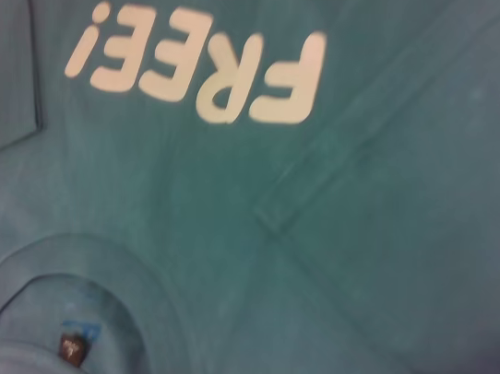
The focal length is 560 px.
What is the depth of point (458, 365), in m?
0.231
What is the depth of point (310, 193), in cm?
27.6
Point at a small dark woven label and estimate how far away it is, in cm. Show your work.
Location: (71, 349)
Edge pixels: (66, 361), (80, 334)
Span in the image = sqrt((80 - 66)^2 + (361 - 334)^2) = 30 px
Real span ≈ 1.7 cm
Distance = focal length * real span / span in the image = 560 * 1.7 / 30 = 31.7 cm
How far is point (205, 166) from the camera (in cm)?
30.6
